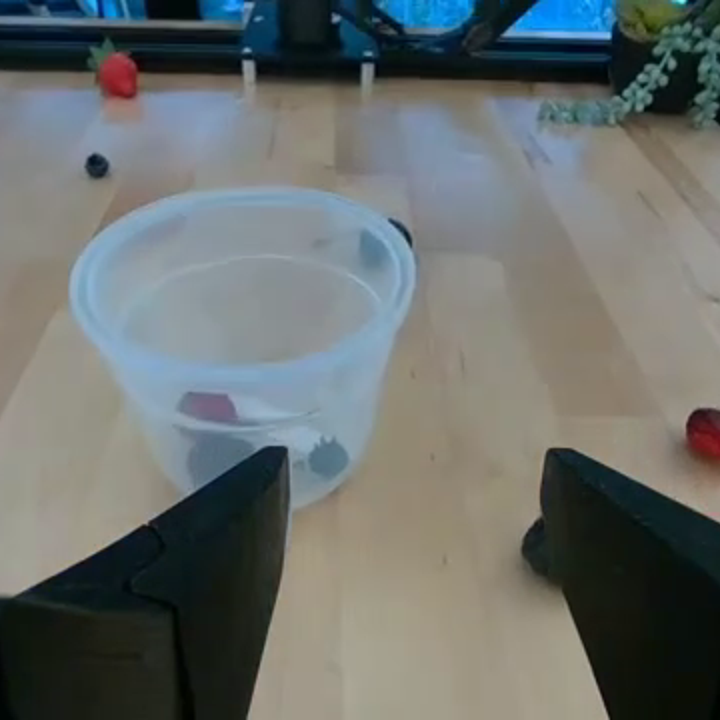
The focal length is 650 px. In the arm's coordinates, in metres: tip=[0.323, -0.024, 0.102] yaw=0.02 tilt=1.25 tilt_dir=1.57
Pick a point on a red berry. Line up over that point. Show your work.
Red berry: at (211, 407)
Going straight down, the gripper lands: below the image
Gap right in the image ≈ -0.050 m
Gap up in the image ≈ 0.057 m
Image right, in the arm's axes = (cos(yaw), sin(yaw)) = (cos(0.02), sin(0.02)) = (1.000, 0.020)
Image up, in the arm's axes = (-sin(yaw), cos(yaw)) = (-0.020, 1.000)
Move = gap right × image right + gap up × image up = -0.050 × (1.000, 0.020) + 0.057 × (-0.020, 1.000) = (-0.051, 0.056) m
Target = tip + move = (0.323, -0.024) + (-0.051, 0.056) = (0.272, 0.032) m
Distance to move = √((-0.051)² + 0.056²) = 0.076 m
Lined up before the move (within 0.02 m)? 0.076 ≥ 0.02, so no
